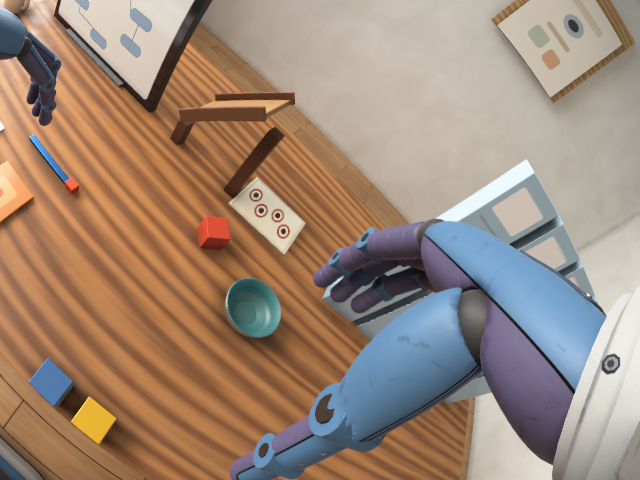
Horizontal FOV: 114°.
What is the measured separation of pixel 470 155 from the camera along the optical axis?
240.1cm

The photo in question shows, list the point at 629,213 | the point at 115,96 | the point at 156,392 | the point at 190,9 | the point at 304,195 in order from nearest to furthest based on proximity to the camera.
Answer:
1. the point at 156,392
2. the point at 190,9
3. the point at 115,96
4. the point at 304,195
5. the point at 629,213

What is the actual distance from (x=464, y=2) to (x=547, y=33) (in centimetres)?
64.4

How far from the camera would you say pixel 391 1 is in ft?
6.20

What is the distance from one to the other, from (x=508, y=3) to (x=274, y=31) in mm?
1883

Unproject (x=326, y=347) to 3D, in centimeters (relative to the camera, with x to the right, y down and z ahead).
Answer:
(1.5, 24.8, 71.3)

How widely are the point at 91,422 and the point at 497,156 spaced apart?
283.9 cm

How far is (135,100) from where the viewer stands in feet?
2.21

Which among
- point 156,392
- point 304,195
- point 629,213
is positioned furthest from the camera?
point 629,213

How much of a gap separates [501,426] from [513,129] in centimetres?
235.1

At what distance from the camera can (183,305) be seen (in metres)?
0.54

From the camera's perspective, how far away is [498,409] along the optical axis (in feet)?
6.83

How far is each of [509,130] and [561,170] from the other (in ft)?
1.98

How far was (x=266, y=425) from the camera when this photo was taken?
0.53 meters

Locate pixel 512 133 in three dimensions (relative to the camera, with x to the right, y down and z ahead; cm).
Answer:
(154.1, -85.3, 215.6)

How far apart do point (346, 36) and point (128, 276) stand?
2.42 meters

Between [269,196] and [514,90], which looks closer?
[269,196]

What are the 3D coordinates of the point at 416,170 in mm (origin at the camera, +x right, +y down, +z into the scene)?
(837, -603, 2657)

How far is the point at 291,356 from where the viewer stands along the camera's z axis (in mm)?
642

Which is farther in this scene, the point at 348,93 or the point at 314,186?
the point at 348,93

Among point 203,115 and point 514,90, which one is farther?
point 514,90

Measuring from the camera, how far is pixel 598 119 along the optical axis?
69.37 inches

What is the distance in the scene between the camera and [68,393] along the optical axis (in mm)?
338
